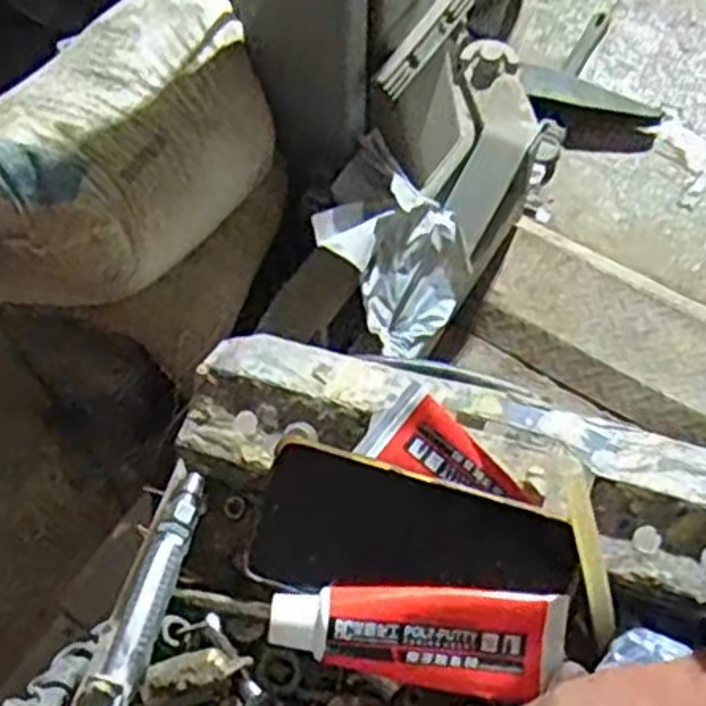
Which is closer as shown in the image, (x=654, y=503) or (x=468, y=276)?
(x=654, y=503)

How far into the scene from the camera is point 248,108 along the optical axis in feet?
4.205

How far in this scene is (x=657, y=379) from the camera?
4.856 feet

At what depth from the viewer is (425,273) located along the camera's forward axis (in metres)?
1.408

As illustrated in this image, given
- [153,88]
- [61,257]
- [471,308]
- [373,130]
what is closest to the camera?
[61,257]

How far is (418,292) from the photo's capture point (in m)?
1.408

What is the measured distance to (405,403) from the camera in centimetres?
49.2

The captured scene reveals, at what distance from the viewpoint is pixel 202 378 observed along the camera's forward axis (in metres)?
0.502

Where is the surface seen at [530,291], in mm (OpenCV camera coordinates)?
(301, -104, 1543)

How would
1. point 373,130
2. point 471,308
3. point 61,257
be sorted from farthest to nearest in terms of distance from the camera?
point 471,308
point 373,130
point 61,257

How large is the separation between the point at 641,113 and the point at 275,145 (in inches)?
31.42

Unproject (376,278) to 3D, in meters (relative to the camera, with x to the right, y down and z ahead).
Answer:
(0.035, -0.110, 1.339)

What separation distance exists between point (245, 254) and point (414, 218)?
0.856ft

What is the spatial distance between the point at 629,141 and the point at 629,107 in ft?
0.278

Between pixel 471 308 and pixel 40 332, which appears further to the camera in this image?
pixel 471 308

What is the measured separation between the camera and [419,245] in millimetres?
1385

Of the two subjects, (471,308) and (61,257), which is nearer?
(61,257)

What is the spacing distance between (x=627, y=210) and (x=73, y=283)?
3.492 feet

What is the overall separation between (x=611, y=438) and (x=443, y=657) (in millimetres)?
151

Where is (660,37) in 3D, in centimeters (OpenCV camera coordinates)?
(62.3, -63.9, 187.2)

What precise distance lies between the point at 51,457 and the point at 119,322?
0.379 meters

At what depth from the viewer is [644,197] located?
168.4cm

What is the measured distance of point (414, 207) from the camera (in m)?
1.359
